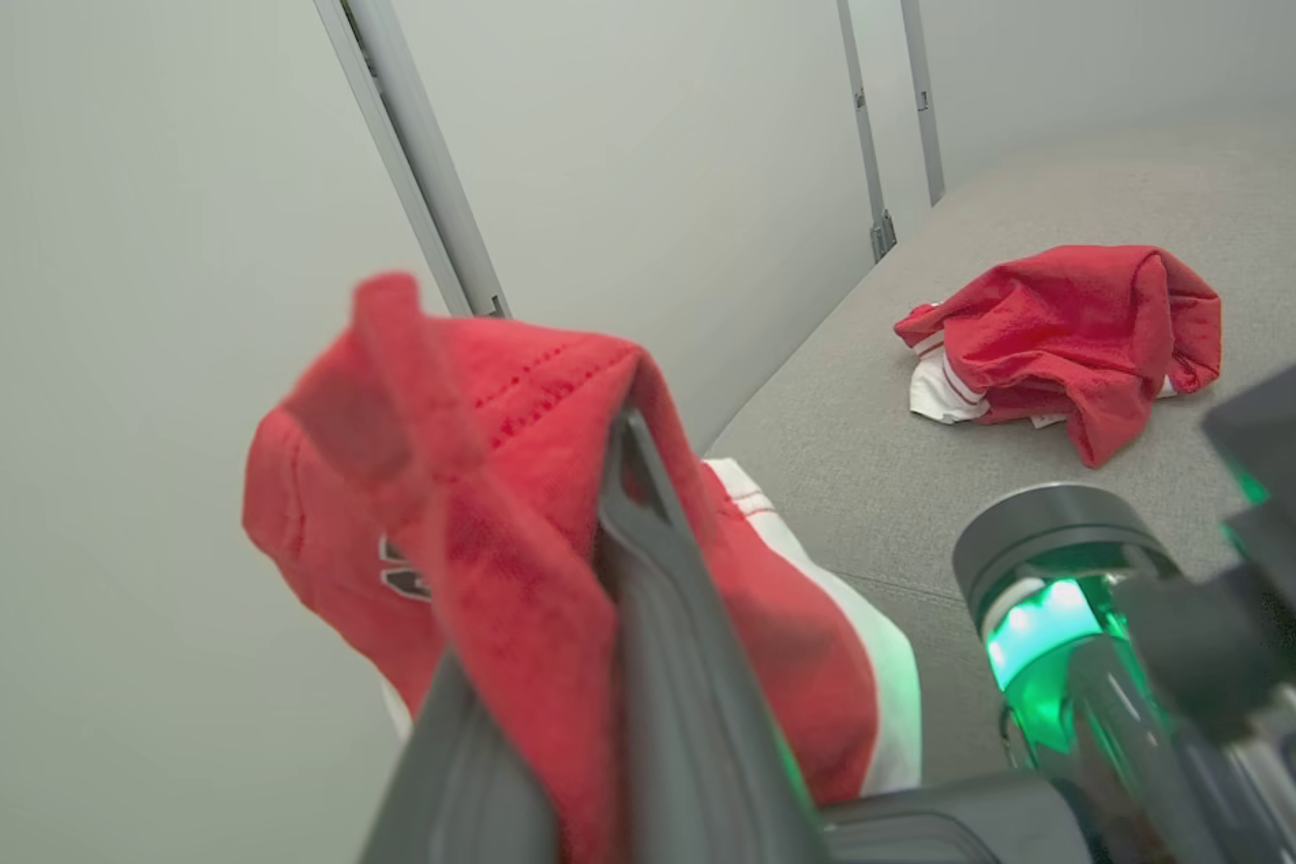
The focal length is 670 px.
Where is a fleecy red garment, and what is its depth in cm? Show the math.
Location: (1081, 322)
Edges: (1016, 260), (1143, 427)
Span in the image = sqrt((1143 - 1016)**2 + (427 - 260)**2) = 210 px
True span ~ 13.3 cm
Depth = focal length * true span / span in the image = 670 * 13.3 / 210 = 42.4 cm
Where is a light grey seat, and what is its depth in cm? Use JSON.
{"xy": [1293, 206], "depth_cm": 61.3}
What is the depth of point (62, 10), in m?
0.453
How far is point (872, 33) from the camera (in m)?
1.384
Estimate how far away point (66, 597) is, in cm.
46.7
